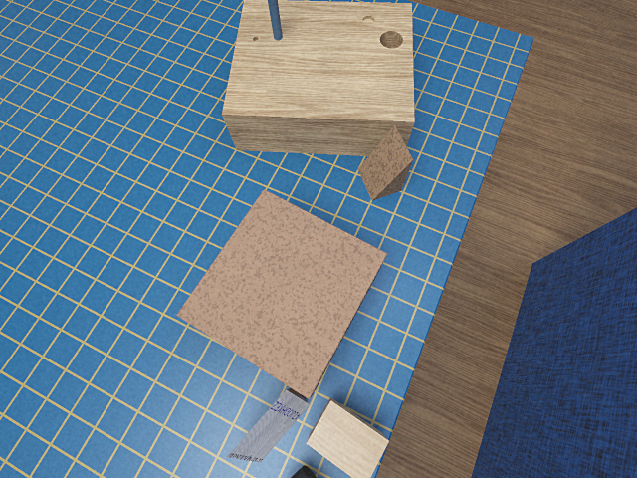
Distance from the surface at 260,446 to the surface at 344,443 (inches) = 3.2 inches
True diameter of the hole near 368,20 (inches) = 0.6 inches
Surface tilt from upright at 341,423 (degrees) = 90 degrees
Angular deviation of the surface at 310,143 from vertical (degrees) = 0 degrees
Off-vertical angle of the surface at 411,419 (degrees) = 90 degrees
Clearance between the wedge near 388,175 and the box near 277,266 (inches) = 3.1 inches
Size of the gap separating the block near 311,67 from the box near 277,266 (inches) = 3.7 inches
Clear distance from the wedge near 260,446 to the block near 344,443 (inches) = 0.5 inches
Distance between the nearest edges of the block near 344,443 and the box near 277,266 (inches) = 0.7 inches
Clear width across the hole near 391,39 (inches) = 1.1 inches
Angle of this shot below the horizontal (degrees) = 70 degrees
